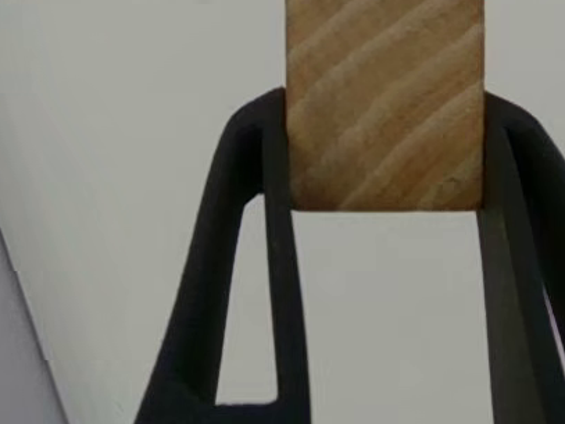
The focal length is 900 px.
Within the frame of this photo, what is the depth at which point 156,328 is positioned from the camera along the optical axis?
469 millimetres

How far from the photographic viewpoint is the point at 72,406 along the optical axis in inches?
20.95

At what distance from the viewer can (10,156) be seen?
452 millimetres

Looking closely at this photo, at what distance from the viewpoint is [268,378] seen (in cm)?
45.4

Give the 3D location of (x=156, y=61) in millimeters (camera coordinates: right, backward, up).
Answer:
(-54, -384, 64)

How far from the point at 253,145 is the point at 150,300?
1.158 feet

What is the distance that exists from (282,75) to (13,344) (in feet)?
0.776

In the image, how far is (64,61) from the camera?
40.6 cm

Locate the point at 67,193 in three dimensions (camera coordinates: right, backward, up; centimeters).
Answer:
(-10.6, -44.8, 0.9)

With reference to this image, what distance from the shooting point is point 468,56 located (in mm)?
110

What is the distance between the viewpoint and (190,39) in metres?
0.370

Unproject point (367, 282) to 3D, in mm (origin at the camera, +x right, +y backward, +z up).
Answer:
(37, -395, -31)

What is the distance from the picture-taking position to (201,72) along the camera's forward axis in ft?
1.235

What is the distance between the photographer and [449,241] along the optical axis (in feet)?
1.197
